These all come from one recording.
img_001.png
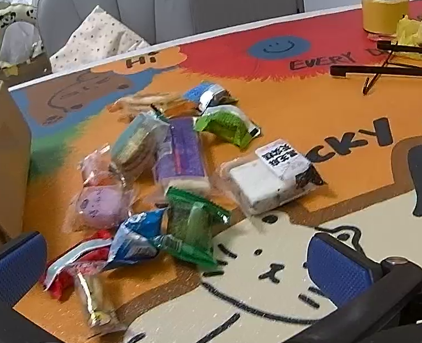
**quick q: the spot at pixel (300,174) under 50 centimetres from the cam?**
yes

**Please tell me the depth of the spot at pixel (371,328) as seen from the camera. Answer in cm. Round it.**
7 centimetres

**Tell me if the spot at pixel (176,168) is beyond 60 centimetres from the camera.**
no

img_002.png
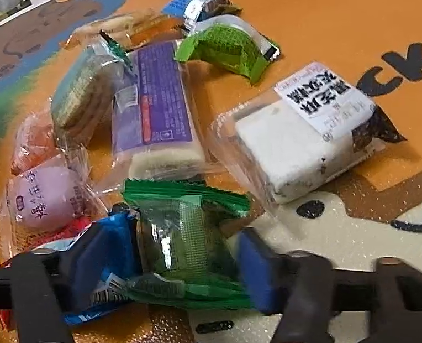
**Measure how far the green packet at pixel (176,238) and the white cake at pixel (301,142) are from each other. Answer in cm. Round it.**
7 centimetres

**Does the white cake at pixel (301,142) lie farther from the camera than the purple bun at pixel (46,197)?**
no

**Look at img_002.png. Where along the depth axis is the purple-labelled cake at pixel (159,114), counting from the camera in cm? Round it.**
21 centimetres

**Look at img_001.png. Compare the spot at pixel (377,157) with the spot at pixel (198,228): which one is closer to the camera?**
the spot at pixel (198,228)

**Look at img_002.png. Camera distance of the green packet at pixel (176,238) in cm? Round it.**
15 centimetres

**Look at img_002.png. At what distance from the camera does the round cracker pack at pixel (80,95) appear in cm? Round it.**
23 centimetres

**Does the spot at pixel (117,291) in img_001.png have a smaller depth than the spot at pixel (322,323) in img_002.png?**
no

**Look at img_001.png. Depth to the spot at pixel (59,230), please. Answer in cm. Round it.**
35 centimetres

